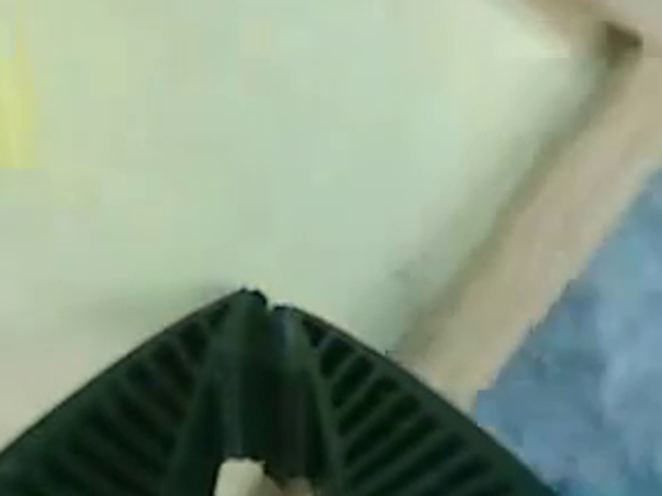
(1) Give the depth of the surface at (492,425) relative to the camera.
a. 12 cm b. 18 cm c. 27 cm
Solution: a. 12 cm
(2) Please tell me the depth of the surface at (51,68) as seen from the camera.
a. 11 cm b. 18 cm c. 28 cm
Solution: a. 11 cm
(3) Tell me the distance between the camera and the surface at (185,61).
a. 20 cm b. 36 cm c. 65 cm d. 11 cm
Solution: d. 11 cm
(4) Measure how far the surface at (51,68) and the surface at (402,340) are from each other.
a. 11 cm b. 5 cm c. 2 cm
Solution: b. 5 cm
